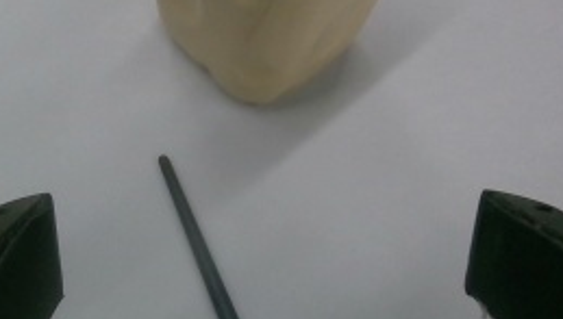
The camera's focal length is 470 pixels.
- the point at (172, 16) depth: 21.3 centimeters.
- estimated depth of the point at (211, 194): 21.1 centimeters.
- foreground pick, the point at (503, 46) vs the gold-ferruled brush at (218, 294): The gold-ferruled brush at (218, 294).
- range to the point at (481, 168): 23.9 centimeters.
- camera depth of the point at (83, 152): 20.8 centimeters.
